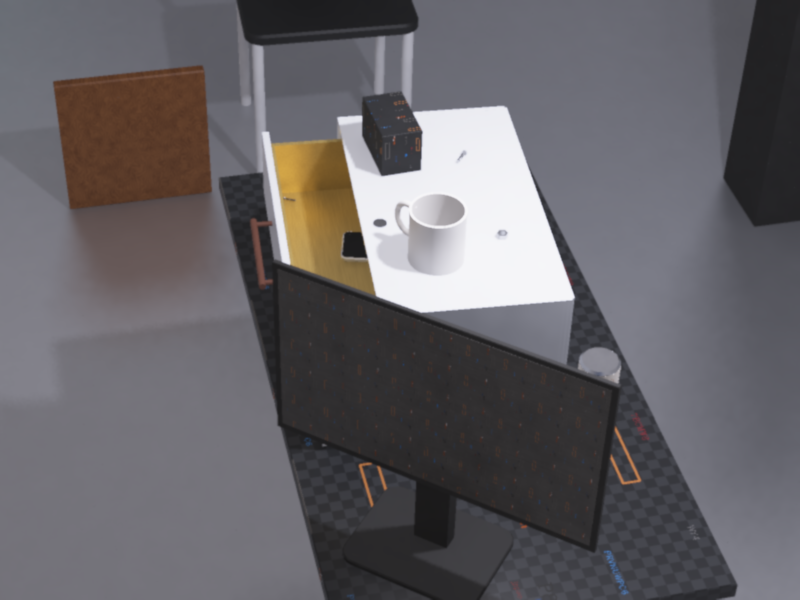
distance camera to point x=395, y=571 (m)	2.43
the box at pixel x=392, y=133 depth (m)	2.66
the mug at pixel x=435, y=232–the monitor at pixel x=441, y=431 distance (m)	0.32
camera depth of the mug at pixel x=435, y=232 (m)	2.46
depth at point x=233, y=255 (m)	4.15
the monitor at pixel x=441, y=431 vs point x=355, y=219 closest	monitor at pixel x=441, y=431
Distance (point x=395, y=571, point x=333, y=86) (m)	2.53
